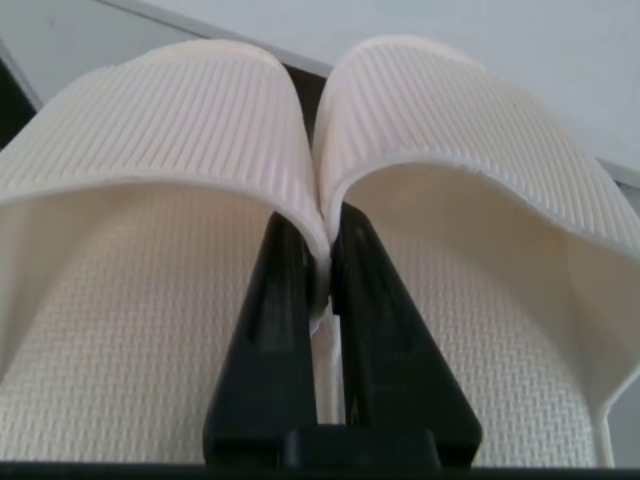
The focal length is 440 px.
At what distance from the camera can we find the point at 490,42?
332 mm

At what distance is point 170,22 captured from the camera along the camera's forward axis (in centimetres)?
33.0

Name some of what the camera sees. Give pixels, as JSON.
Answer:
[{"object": "white slippers", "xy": [131, 174]}]

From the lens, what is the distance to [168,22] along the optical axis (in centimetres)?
33.0

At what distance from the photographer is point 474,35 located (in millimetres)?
334

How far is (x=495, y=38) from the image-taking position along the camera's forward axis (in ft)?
1.09

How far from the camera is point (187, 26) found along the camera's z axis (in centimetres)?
32.8

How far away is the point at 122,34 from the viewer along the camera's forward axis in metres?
0.33
